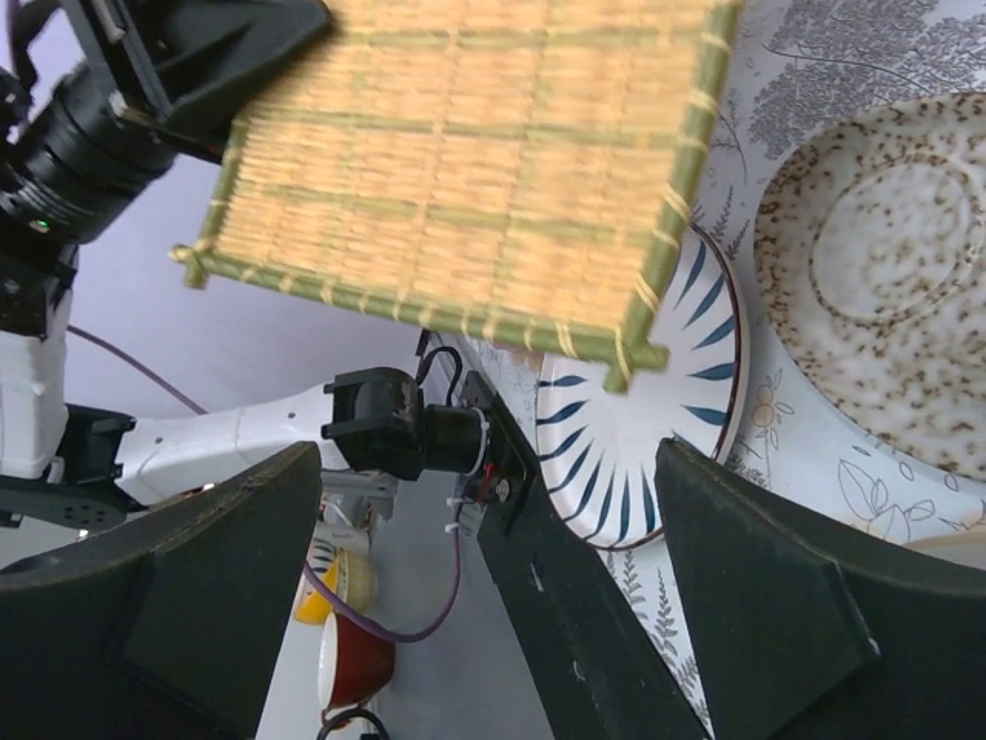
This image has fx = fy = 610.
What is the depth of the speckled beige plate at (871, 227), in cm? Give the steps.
True span ≈ 12.5 cm
Edges: (870, 111), (870, 430)
Apparent span = 430 - 111 = 319 px
Distance = focal length * true span / apparent span = 610 * 12.5 / 319 = 23.9 cm
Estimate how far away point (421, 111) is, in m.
0.242
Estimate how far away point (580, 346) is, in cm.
20.4
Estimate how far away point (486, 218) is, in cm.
22.8
